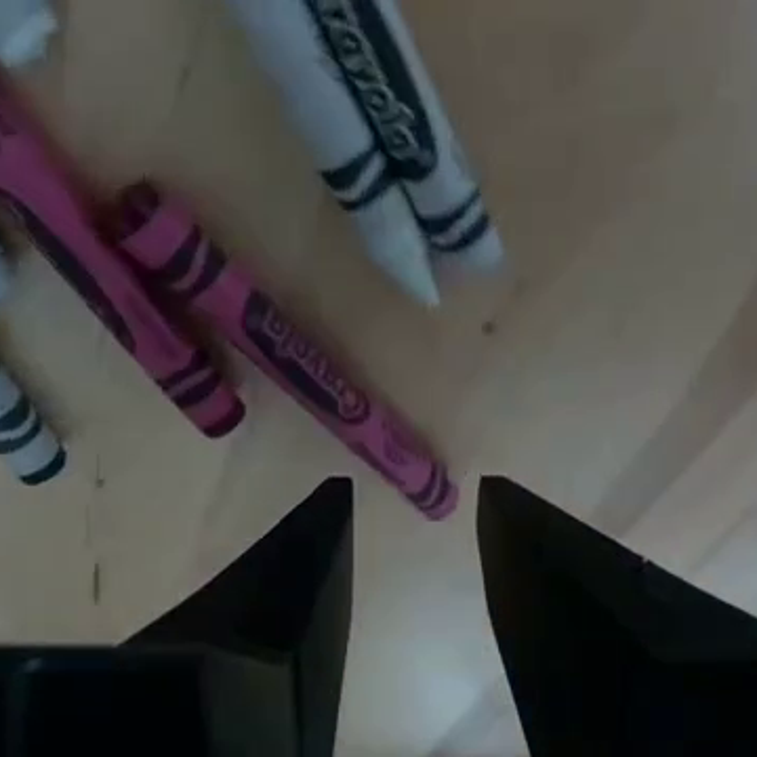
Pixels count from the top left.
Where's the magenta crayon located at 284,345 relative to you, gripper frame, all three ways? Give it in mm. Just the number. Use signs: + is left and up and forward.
21, 25, 2
